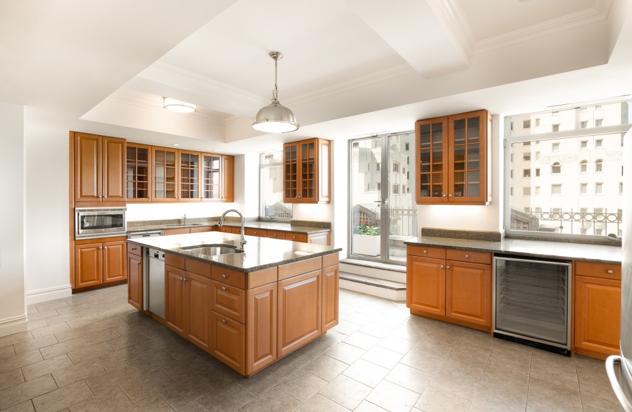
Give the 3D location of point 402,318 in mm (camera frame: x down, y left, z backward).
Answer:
(1347, -1037, -3611)

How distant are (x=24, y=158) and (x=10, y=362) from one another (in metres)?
2.23

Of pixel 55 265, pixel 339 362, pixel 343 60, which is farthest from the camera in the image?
pixel 55 265

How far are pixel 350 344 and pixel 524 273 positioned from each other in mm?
1845

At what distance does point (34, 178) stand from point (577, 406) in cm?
639

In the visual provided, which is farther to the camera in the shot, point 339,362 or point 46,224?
point 46,224

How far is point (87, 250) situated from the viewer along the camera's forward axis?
15.3ft

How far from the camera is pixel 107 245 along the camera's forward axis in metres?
4.86

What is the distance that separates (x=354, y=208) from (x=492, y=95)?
9.73ft

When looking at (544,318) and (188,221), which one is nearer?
(544,318)

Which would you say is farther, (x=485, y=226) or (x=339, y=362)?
(x=485, y=226)

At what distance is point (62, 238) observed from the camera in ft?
14.7

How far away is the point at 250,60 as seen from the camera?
10.1 feet

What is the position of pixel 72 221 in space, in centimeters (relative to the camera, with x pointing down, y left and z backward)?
(23, 367, -455)

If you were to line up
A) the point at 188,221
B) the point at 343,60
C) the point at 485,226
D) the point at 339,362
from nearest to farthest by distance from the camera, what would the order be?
1. the point at 339,362
2. the point at 343,60
3. the point at 485,226
4. the point at 188,221

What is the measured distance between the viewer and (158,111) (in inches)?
187

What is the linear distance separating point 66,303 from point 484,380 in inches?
200

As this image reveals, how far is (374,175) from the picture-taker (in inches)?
203

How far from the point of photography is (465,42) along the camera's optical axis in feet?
8.63

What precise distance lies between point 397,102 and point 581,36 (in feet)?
5.06

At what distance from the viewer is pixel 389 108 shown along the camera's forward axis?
3428 mm

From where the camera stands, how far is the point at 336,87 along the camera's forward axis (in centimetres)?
381

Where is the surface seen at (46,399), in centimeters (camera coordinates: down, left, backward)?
(137, 191, -214)
